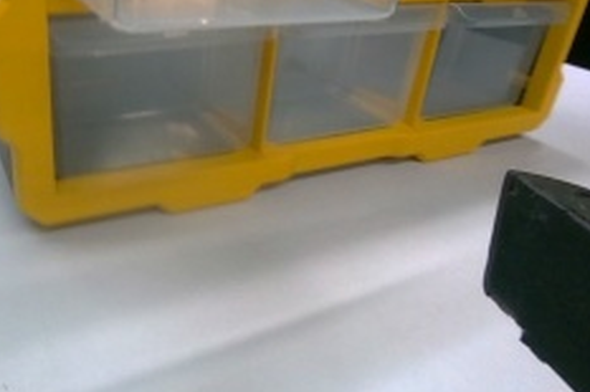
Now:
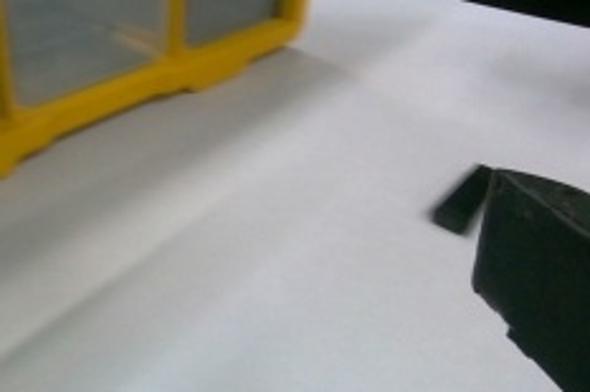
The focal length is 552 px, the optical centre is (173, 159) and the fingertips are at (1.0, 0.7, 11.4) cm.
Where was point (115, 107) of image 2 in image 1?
[346, 160]
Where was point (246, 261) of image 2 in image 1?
[473, 321]
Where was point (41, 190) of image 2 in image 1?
[274, 218]
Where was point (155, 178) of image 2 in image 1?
[382, 229]
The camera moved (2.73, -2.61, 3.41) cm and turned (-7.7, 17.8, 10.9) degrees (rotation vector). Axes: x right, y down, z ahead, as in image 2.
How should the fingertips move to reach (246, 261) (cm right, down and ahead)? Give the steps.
Same point in image 1: (473, 321)
Lens distortion: small
With the camera's turn undone = (473, 321) rotated by (7.7, -17.8, -10.9) degrees = (289, 193)
Disparity in y = 193 − 261 = -68 px
Pixels from centre = 193 − 159 = 34 px
Depth = (focal length × move down − pixels from centre × move ahead) / disparity = (552 × (-2.61) − 34 × 3.41) / (-68) = (-1440.72 − 115.94) / (-68) = -1556.66 / (-68) = 22.9 cm
Right of the camera = (x − centre x) × depth / focal length = (246 − 173) × 22.9 / 552 = 3.0 cm
Down from the camera = (y − centre y) × depth / focal length = (261 − 159) × 22.9 / 552 = 4.2 cm
Offset = (right, down, depth) − fingertips = (3.0, 4.2, 22.9) − (1.0, 0.7, 11.4) = (2.0, 3.5, 11.5) cm
Between the fingers? no
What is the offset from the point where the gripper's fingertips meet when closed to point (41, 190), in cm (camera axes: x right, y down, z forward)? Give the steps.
Same point in image 1: (274, 218)
Lens distortion: small
With the camera's turn undone = (274, 218) rotated by (7.7, -17.8, -10.9) degrees = (104, 140)
Disparity in x = 104 − 41 = 63 px
Pixels from centre = 104 − 173 = -69 px
Depth = (focal length × move right − pixels from centre × move ahead) / disparity = (552 × 2.73 − (-69) × 3.41) / 63 = (1506.96 − (-235.29)) / 63 = 1742.25 / 63 = 27.7 cm
Right of the camera = (x − centre x) × depth / focal length = (41 − 173) × 27.7 / 552 = -6.6 cm
Down from the camera = (y − centre y) × depth / focal length = (190 − 159) × 27.7 / 552 = 1.6 cm
Offset = (right, down, depth) − fingertips = (-6.6, 1.6, 27.7) − (1.0, 0.7, 11.4) = (-7.6, 0.9, 16.3) cm
Between the fingers? no
